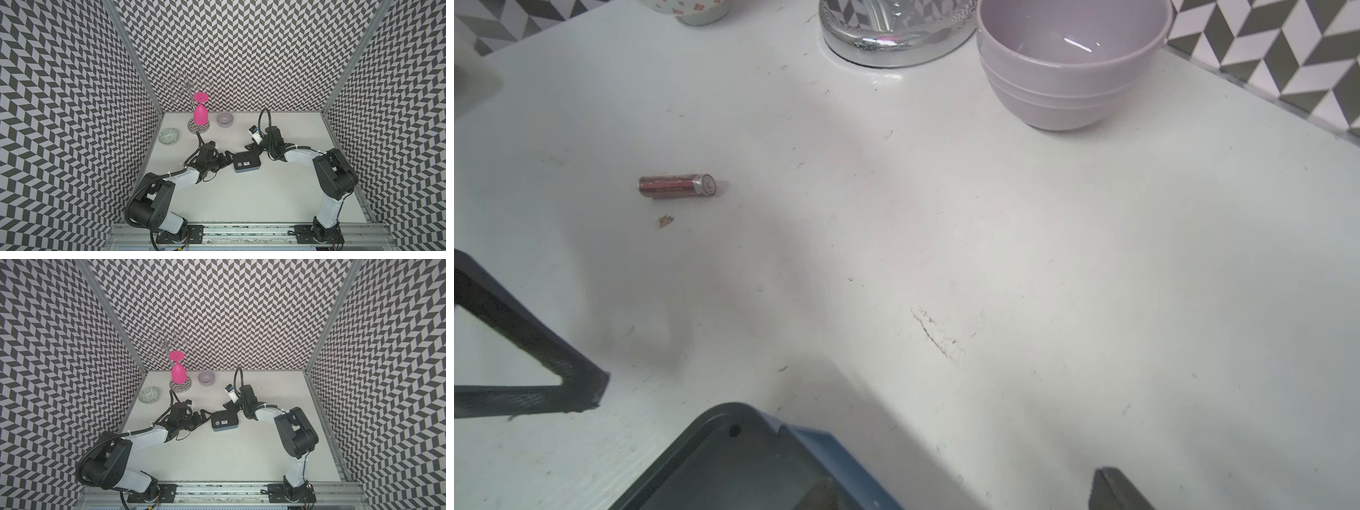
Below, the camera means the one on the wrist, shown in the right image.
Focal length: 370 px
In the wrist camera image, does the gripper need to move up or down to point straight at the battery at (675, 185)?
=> Up
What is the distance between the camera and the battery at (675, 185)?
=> Around 10.7 inches
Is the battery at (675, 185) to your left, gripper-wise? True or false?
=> True
